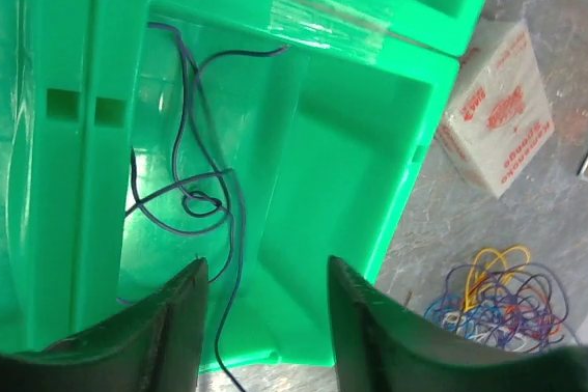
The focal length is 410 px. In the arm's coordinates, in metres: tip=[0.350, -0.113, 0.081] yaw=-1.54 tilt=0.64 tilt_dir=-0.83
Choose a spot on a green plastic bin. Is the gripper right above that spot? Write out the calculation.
Green plastic bin: pixel (10, 23)
Going straight down, the gripper lands at: (199, 202)
Offset right in the picture ~ -0.061 m
Offset up in the picture ~ 0.082 m
Picture right, in the arm's axes = (cos(yaw), sin(yaw)) = (cos(-1.54), sin(-1.54)) = (0.031, -1.000)
Picture up, in the arm's axes = (-sin(yaw), cos(yaw)) = (1.000, 0.031)
Move = offset right * picture right + offset up * picture up = -0.061 * (0.031, -1.000) + 0.082 * (1.000, 0.031) = (0.080, 0.064) m
New position = tip + move = (0.350, -0.113) + (0.080, 0.064) = (0.430, -0.049) m
Distance to move = sqrt(0.080**2 + 0.064**2) = 0.102 m
Lined up (within 0.02 m)? 0.102 >= 0.02, so no
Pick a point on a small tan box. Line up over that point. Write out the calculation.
Small tan box: pixel (497, 121)
Going straight down, the gripper lands at: (199, 202)
Offset right in the picture ~ 0.192 m
Offset up in the picture ~ 0.022 m
Picture right, in the arm's axes = (cos(yaw), sin(yaw)) = (cos(-1.54), sin(-1.54)) = (0.031, -1.000)
Picture up, in the arm's axes = (-sin(yaw), cos(yaw)) = (1.000, 0.031)
Move = offset right * picture right + offset up * picture up = 0.192 * (0.031, -1.000) + 0.022 * (1.000, 0.031) = (0.028, -0.191) m
New position = tip + move = (0.350, -0.113) + (0.028, -0.191) = (0.378, -0.304) m
Distance to move = sqrt(0.028**2 + (-0.191)**2) = 0.193 m
Lined up before moving (within 0.02 m)? 0.193 >= 0.02, so no
